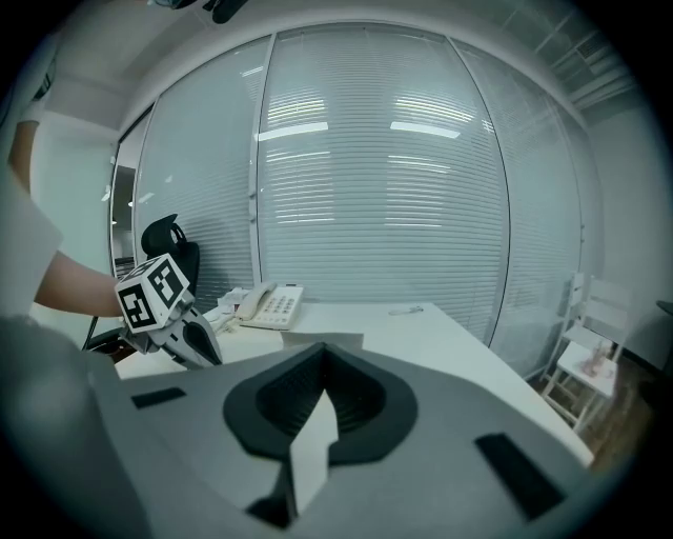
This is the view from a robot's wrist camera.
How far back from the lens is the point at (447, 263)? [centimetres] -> 52.9
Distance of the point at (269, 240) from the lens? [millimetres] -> 575
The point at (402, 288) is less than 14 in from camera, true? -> No
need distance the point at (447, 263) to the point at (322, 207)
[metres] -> 0.511
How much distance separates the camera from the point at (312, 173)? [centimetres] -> 52.0
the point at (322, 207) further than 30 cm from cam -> Yes
